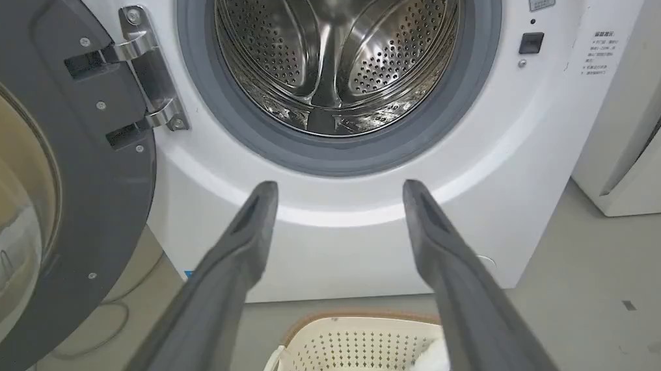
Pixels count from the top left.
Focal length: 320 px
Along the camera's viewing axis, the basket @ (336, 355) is 518 millimeters out.
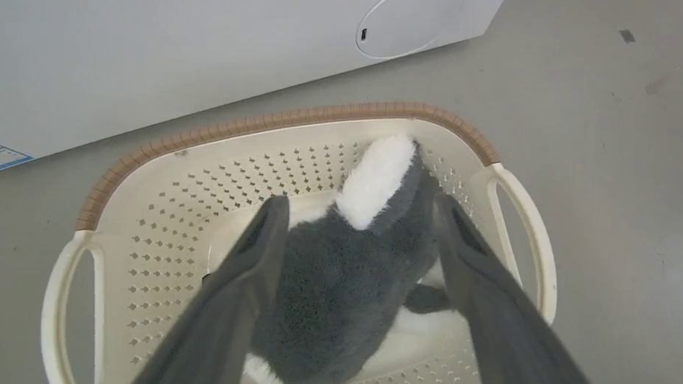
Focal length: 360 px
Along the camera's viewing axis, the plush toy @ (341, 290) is 256 millimeters out.
